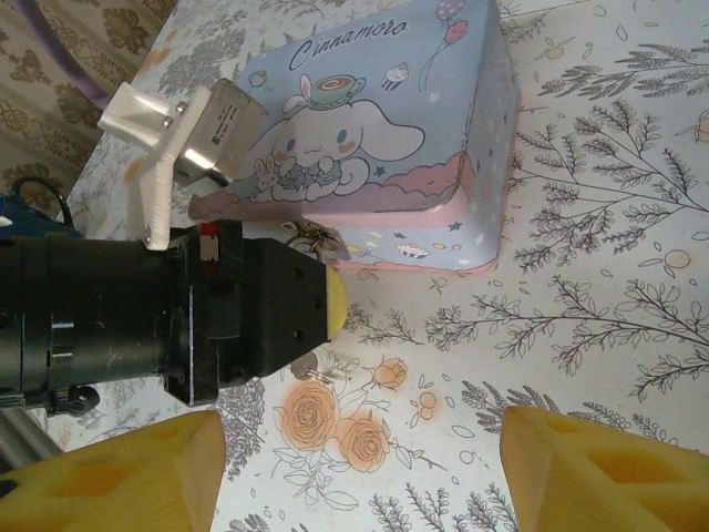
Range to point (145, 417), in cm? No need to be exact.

~33 cm.

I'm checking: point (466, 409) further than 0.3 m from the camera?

No.

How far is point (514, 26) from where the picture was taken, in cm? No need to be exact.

~29 cm.

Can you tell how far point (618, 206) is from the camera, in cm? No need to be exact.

~21 cm.

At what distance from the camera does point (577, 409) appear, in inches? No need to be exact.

~7 in.

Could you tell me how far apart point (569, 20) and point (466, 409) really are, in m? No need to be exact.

~0.24 m.

